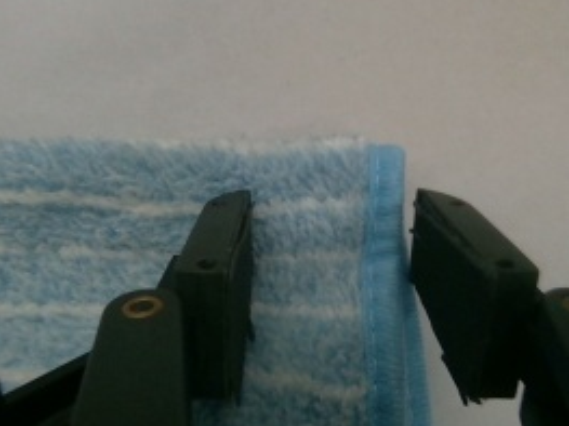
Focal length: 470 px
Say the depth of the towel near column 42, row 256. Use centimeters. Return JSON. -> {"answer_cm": 10.1}
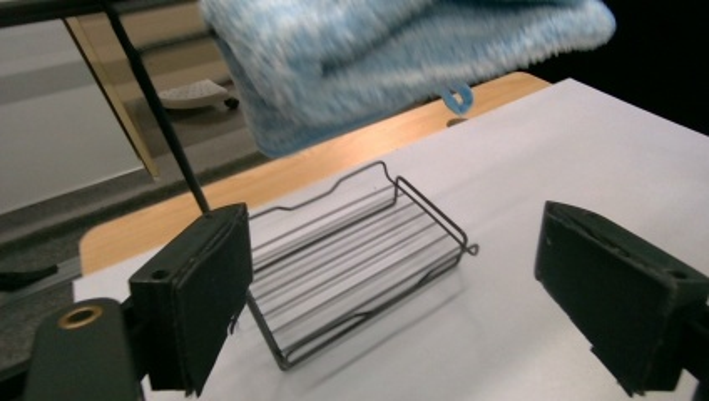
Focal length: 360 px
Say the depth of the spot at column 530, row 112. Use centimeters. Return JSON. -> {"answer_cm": 58.0}
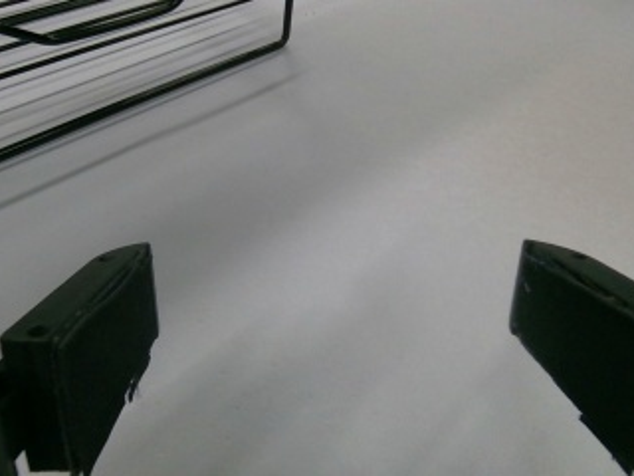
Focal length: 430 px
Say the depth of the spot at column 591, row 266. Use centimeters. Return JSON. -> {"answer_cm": 8.1}
